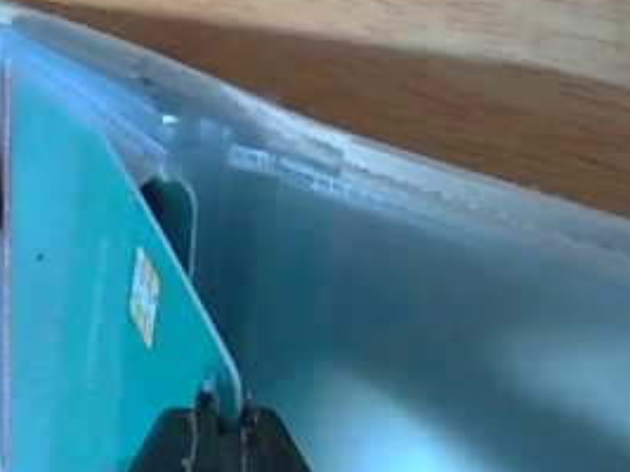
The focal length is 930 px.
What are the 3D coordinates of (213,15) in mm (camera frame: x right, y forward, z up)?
(-15, 134, 32)

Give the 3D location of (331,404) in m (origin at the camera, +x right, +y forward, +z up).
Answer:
(0.002, 0.137, -0.024)

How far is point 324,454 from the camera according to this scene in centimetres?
14.1

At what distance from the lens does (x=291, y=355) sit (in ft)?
0.458

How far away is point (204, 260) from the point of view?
0.475 ft

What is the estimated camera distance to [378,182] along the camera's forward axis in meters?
0.124

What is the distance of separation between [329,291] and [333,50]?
34 millimetres

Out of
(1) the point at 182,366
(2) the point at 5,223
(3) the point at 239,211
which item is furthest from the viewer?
(2) the point at 5,223

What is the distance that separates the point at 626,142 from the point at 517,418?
3.7 cm

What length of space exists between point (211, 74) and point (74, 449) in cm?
6.5

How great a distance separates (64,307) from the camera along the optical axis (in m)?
0.150

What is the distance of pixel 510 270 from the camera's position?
0.116 meters

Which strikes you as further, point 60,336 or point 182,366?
point 60,336

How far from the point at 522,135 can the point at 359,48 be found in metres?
0.024

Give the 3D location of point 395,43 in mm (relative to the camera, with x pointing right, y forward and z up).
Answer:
(10, 118, 25)

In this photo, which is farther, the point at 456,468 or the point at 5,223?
the point at 5,223

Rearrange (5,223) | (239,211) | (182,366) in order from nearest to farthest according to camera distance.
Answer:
(182,366), (239,211), (5,223)

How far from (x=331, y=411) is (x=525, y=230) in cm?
4.2

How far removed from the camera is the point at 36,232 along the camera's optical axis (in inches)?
6.10

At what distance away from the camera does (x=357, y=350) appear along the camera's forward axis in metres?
0.132

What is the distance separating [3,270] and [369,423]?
7.6 centimetres

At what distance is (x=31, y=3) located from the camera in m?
0.157

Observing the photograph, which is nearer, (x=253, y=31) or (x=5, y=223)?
(x=253, y=31)
